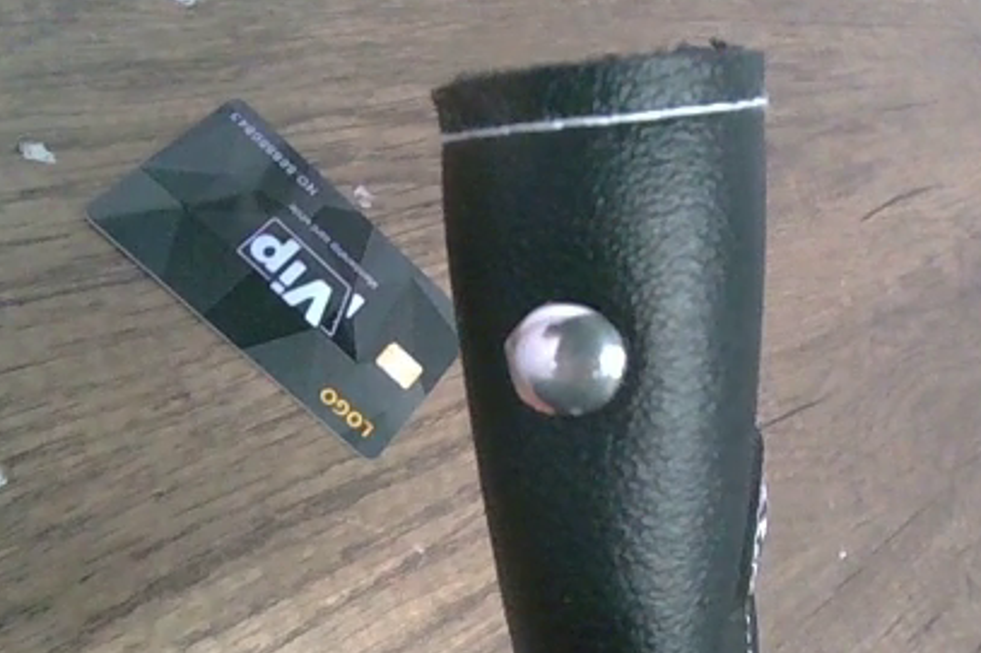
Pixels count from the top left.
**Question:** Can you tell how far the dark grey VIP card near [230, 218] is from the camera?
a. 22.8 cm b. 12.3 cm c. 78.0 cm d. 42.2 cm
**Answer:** a. 22.8 cm

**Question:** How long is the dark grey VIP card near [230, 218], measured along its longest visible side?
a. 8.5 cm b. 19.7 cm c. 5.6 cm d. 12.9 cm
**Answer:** a. 8.5 cm

